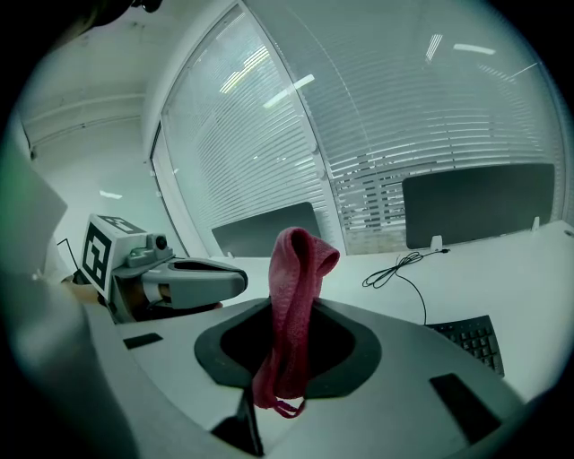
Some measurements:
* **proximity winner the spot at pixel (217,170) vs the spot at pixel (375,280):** The spot at pixel (375,280).
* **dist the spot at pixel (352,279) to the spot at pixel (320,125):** 53 centimetres.
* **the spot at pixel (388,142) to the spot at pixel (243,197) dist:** 69 centimetres.
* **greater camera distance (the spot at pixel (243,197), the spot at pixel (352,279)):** The spot at pixel (243,197).
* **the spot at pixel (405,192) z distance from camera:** 32 centimetres.
